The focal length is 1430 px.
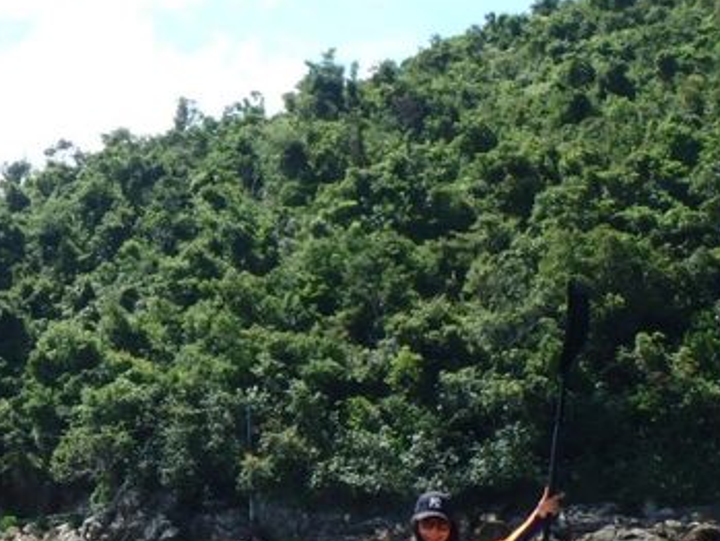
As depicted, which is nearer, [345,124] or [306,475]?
[306,475]

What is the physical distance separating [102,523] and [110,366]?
8035mm

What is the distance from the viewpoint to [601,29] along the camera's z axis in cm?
7019

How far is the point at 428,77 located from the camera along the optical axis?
7015cm

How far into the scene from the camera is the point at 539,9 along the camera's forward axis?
7750 centimetres

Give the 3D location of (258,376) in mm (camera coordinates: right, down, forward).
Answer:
(-3053, 3207, 43106)

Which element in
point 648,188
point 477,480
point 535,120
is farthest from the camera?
point 535,120

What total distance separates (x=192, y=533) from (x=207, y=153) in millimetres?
32356

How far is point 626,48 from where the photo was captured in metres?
64.8

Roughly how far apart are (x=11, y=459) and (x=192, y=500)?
34.0ft

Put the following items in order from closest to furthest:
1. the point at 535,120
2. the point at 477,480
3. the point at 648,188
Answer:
the point at 477,480 < the point at 648,188 < the point at 535,120

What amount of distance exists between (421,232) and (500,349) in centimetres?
1181

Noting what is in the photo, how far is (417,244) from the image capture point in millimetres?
51090

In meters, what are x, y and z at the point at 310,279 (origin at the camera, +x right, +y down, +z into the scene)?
(-1.71, 0.32, 49.32)

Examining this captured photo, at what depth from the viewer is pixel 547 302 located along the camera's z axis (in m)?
40.6

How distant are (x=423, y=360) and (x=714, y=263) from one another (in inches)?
355

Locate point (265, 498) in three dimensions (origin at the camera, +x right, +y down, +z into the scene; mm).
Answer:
(-2642, 6348, 39620)

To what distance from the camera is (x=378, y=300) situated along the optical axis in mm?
46638

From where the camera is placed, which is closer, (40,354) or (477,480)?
(477,480)

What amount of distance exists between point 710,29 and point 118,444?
34.4 meters

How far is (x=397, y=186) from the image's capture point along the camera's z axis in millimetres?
53710

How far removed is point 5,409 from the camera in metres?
50.0

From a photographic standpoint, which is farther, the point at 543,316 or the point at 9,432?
the point at 9,432
